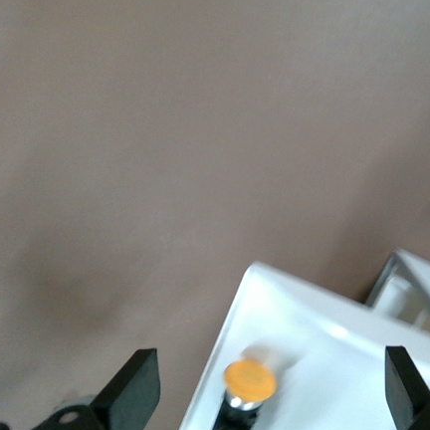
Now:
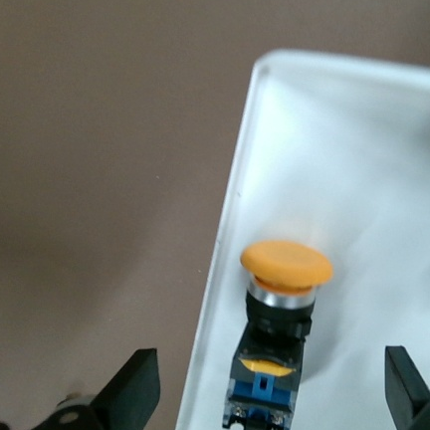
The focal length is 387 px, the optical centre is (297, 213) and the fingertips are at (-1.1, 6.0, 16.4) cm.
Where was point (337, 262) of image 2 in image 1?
[279, 379]
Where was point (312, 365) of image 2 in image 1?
out of view
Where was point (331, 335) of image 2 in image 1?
[271, 417]
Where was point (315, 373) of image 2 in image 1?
out of view
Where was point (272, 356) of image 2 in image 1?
out of view
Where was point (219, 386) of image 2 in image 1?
out of view
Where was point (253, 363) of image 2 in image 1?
out of view
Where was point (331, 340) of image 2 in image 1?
[271, 420]
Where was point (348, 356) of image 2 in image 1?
[281, 426]
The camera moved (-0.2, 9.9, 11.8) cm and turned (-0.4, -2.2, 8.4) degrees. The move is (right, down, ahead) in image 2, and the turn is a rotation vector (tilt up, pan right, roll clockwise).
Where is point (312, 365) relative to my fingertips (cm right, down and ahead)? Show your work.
Match in image 1: out of view, so can't triangulate
Depth by eye ≈ 20.1 cm
Right of the camera = (x - centre x) × depth / focal length = (312 - 297) × 20.1 / 387 = 0.8 cm
Down from the camera = (y - centre y) × depth / focal length = (365 - 213) × 20.1 / 387 = 7.9 cm
From the fingertips = (right, down, depth) - fingertips = (0.8, 7.9, 20.1) - (-1.1, 6.0, 16.4) = (1.9, 1.9, 3.7) cm
Is that point where the fingertips would close? no
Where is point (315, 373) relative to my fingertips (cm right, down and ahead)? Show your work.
Match in image 1: out of view, so can't triangulate
Depth by eye ≈ 20.3 cm
Right of the camera = (x - centre x) × depth / focal length = (315 - 297) × 20.3 / 387 = 0.9 cm
Down from the camera = (y - centre y) × depth / focal length = (373 - 213) × 20.3 / 387 = 8.4 cm
From the fingertips = (right, down, depth) - fingertips = (0.9, 8.4, 20.3) - (-1.1, 6.0, 16.4) = (2.0, 2.4, 3.9) cm
Is that point where the fingertips would close? no
